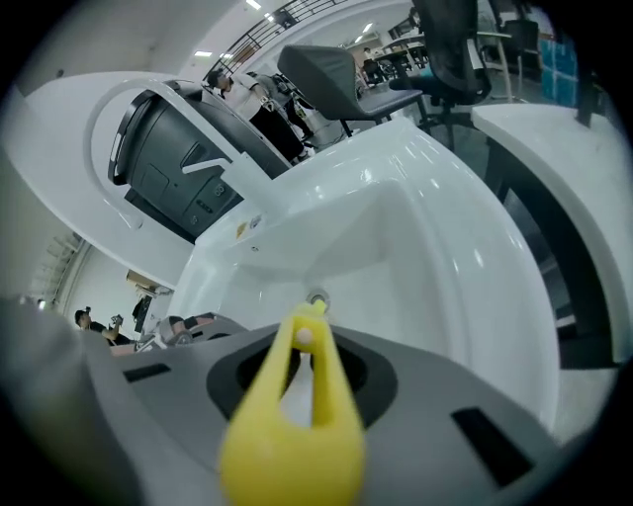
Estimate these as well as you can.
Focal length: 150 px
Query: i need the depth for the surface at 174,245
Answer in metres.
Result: I'd estimate 0.612 m.
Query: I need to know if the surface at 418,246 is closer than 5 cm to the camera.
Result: No
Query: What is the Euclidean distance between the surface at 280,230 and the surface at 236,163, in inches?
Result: Just about 5.1 in.
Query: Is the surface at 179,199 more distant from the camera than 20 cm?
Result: Yes
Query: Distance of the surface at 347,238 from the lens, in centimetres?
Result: It's 24.3 cm away.
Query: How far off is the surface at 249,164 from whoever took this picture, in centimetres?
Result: The surface at 249,164 sits about 19.2 cm away.
